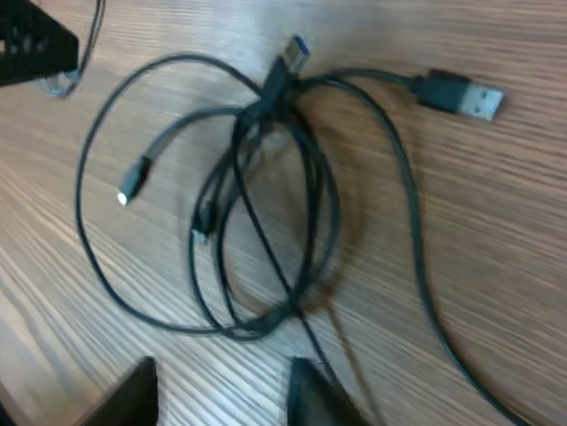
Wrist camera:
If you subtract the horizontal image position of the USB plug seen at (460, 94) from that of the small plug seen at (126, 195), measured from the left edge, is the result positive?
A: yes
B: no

B

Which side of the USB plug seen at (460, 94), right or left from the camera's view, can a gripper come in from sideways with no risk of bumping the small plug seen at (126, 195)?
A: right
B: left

A

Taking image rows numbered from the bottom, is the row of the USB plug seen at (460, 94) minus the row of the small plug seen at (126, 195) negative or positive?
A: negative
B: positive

B

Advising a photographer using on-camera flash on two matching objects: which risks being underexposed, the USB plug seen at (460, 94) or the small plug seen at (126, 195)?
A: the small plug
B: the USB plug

A

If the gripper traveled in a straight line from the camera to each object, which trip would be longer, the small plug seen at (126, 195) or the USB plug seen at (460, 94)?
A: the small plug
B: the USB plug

A

